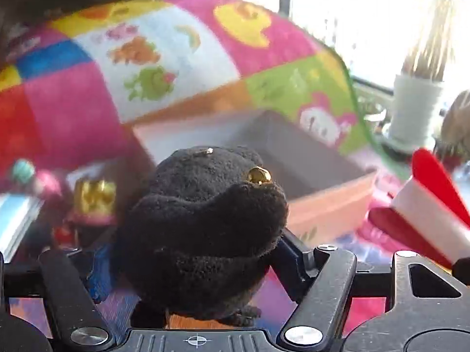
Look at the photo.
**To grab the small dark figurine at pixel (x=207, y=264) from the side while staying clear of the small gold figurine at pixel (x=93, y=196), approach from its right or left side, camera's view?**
right

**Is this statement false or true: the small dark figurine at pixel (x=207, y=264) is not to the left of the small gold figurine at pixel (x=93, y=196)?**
true

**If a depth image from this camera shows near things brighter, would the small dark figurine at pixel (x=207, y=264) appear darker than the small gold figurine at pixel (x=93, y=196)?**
no

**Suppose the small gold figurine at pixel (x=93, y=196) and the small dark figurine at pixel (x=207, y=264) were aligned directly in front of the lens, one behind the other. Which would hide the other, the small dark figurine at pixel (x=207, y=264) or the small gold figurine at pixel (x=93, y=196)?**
the small dark figurine

